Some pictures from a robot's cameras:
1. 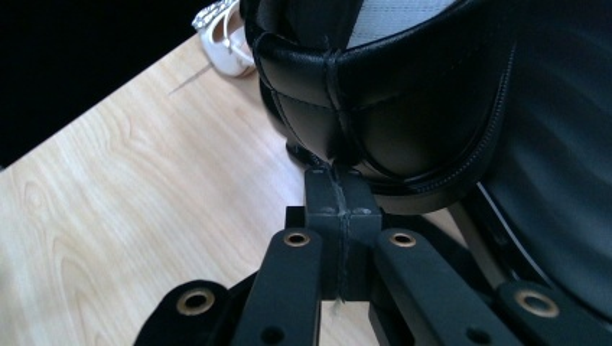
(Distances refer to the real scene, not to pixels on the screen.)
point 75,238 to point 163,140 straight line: 129 mm.
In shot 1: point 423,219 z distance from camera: 239 mm.
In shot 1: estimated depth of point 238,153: 319 mm.
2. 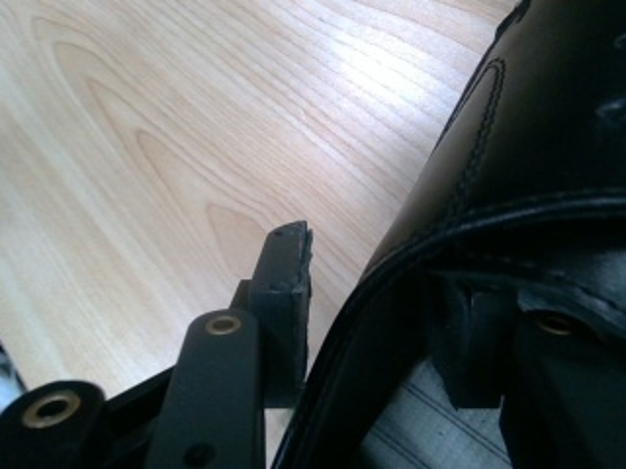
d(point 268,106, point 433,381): 132 mm.
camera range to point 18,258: 225 mm.
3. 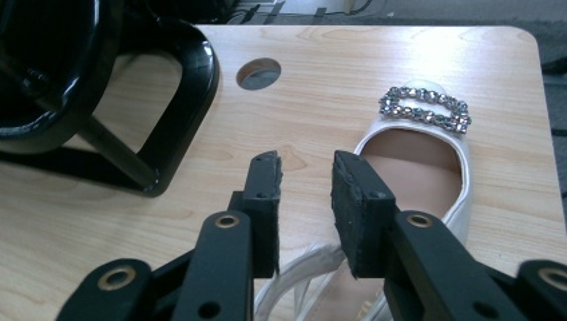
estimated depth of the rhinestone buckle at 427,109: 190 mm.
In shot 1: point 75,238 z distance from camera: 304 mm.
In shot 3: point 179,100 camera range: 294 mm.
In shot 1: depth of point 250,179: 300 mm.
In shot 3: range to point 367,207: 76 mm.
